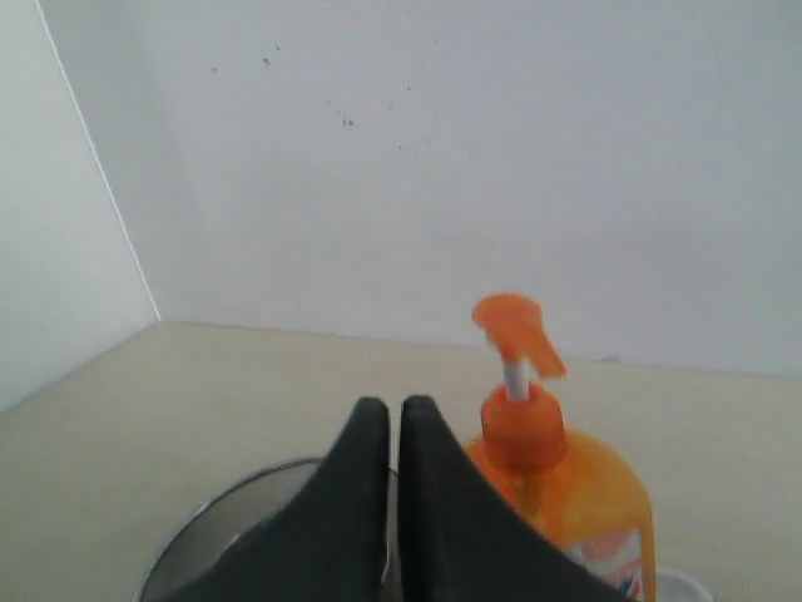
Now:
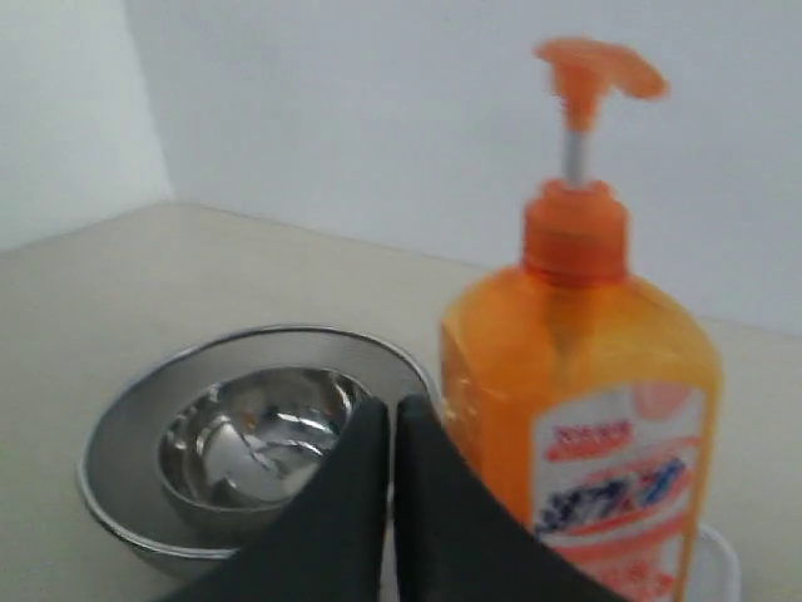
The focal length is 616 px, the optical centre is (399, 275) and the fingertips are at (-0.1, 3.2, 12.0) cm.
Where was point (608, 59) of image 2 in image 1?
[521, 336]
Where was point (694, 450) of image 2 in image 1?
[641, 568]
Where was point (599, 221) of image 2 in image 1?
[540, 423]
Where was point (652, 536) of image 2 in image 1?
out of view
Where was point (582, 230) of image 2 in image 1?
[528, 432]
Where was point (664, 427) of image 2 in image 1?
[612, 561]
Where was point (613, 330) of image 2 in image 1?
[563, 501]
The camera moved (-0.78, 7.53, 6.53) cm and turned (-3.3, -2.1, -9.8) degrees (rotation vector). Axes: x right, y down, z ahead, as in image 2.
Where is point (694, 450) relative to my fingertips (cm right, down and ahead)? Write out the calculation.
Same point in image 1: (641, 568)
Lens distortion: small
Without the rotation = (641, 568) rotated by (3.3, 2.1, 9.8) degrees = (610, 567)
Parallax in y = 567 − 450 = 117 px
Pixels from centre = 567 − 275 = 292 px
Depth = (focal length × move down − pixels from centre × move ahead) ÷ parallax = (616 × 7.53 − 292 × 6.53) ÷ 117 = (4638.48 − 1906.76) ÷ 117 = 2731.72 ÷ 117 = 23.3 cm
Right of the camera = (x − centre x) × depth ÷ focal length = (694 − 399) × 23.3 ÷ 616 = 11.2 cm
Down from the camera = (y − centre y) × depth ÷ focal length = (450 − 275) × 23.3 ÷ 616 = 6.6 cm
Offset = (right, down, depth) − fingertips = (11.2, 6.6, 23.3) − (-0.1, 3.2, 12.0) = (11.3, 3.4, 11.3) cm
Between the fingers? no
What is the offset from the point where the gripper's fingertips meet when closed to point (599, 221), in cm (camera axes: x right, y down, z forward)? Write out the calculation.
Same point in image 1: (540, 423)
Lens distortion: small
Without the rotation = (540, 423) rotated by (3.3, 2.1, 9.8) degrees = (538, 411)
Parallax in y = 411 − 221 = 190 px
Pixels from centre = 411 − 275 = 136 px
Depth = (focal length × move down − pixels from centre × move ahead) ÷ parallax = (616 × 7.53 − 136 × 6.53) ÷ 190 = (4638.48 − 888.08) ÷ 190 = 3750.4 ÷ 190 = 19.7 cm
Right of the camera = (x − centre x) × depth ÷ focal length = (599 − 399) × 19.7 ÷ 616 = 6.4 cm
Down from the camera = (y − centre y) × depth ÷ focal length = (221 − 275) × 19.7 ÷ 616 = -1.7 cm
Offset = (right, down, depth) − fingertips = (6.4, -1.7, 19.7) − (-0.1, 3.2, 12.0) = (6.5, -4.9, 7.7) cm
Between the fingers? no
